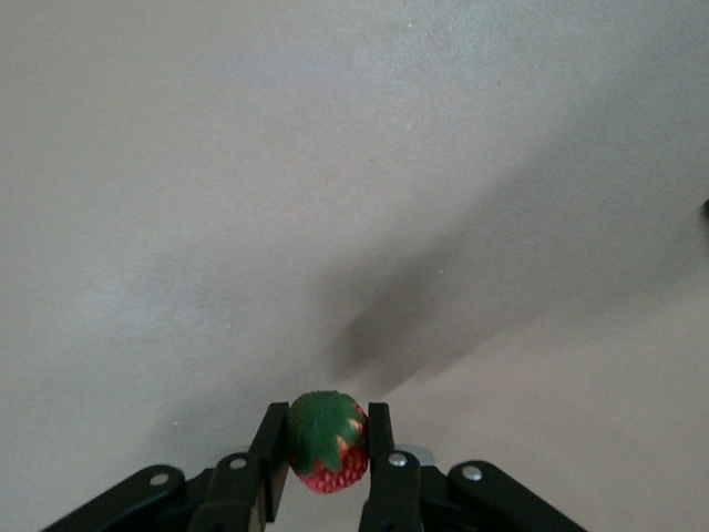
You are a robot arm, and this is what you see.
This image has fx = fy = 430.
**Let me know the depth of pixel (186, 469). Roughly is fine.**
The range from the camera to pixel (186, 469) is 20cm.

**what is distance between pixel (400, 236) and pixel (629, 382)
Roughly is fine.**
Taking depth into account, pixel (400, 236) and pixel (629, 382) are 12cm apart.

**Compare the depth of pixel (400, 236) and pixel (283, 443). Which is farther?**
Comparing pixel (283, 443) and pixel (400, 236), the more distant object is pixel (400, 236).

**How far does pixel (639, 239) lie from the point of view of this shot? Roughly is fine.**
The distance from the camera to pixel (639, 239) is 17cm.

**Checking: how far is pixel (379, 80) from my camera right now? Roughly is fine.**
Along the camera's viewing axis, pixel (379, 80) is 16cm out.

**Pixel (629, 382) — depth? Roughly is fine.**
Pixel (629, 382) lies at roughly 19cm from the camera.

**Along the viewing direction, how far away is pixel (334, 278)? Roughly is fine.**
The z-distance from the camera to pixel (334, 278) is 18cm.

